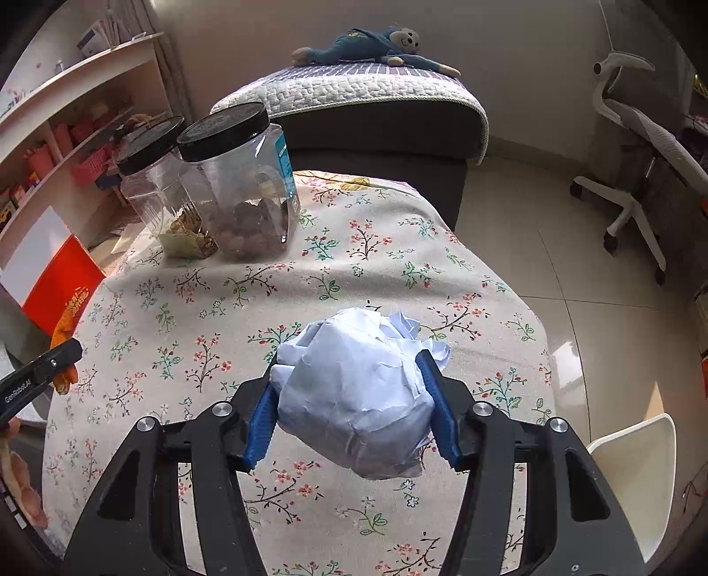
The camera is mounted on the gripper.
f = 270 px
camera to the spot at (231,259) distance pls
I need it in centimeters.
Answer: approximately 29.6 centimeters
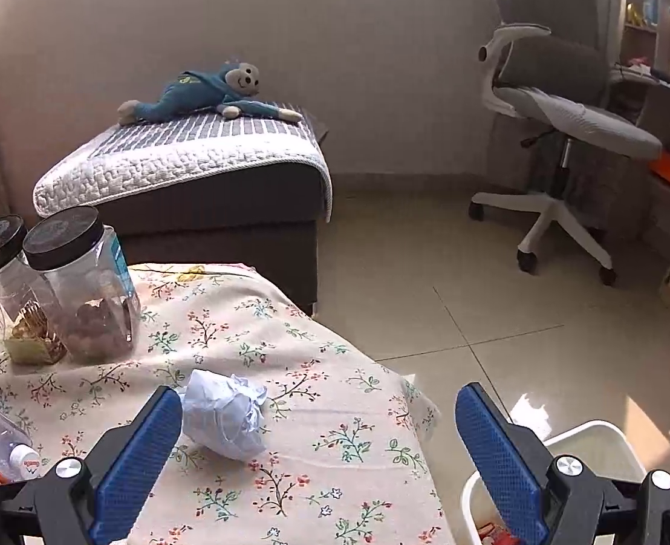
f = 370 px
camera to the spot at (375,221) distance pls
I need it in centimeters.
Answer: approximately 120.4 centimeters
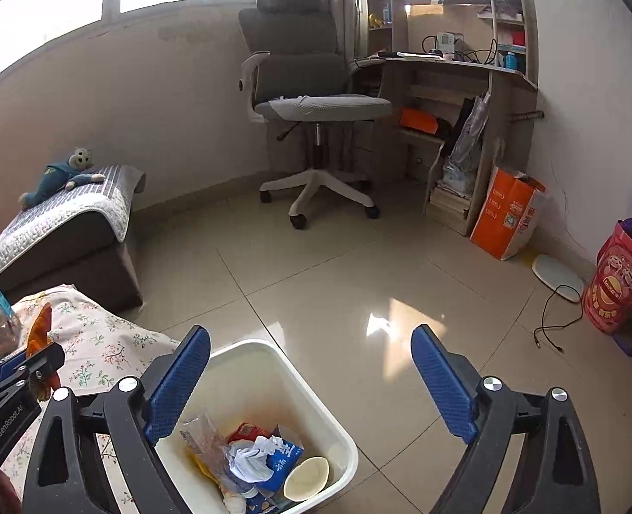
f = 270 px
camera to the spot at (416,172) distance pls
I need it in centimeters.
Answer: approximately 148.9 centimeters
